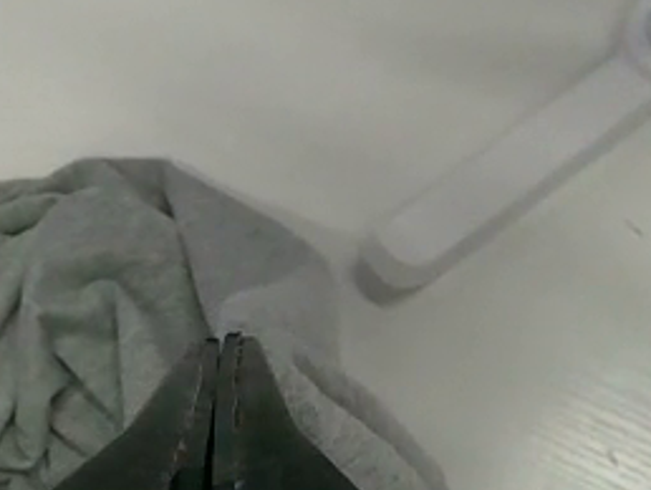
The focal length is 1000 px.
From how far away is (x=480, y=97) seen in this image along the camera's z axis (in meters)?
0.508

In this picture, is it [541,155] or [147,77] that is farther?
[147,77]

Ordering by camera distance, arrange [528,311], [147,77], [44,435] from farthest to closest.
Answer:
[147,77]
[528,311]
[44,435]

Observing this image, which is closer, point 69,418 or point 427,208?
point 69,418

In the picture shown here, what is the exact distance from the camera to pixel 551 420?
1.443ft

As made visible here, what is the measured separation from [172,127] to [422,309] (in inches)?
6.58

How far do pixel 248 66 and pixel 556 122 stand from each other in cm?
16.6

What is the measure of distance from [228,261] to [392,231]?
0.077 metres

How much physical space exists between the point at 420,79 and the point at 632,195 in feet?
0.395

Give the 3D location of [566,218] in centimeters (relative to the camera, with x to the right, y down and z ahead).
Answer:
(11.2, -1.3, 47.6)

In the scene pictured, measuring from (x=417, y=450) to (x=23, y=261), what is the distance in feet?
0.640

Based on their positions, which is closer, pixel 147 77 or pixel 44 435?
pixel 44 435

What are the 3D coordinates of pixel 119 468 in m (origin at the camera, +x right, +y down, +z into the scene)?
(-0.020, 0.021, 0.095)

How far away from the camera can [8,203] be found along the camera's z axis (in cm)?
49.2

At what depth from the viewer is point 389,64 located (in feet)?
1.720

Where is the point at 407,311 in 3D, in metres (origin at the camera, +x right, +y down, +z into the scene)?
(0.037, 0.031, 0.468)

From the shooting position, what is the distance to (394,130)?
507 mm

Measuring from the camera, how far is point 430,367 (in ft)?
1.497

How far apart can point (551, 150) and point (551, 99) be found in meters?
0.043

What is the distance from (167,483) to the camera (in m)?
0.091

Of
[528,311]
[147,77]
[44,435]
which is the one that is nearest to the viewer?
[44,435]

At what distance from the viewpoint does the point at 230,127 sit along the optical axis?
52.2 centimetres

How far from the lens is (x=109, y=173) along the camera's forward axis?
493 mm
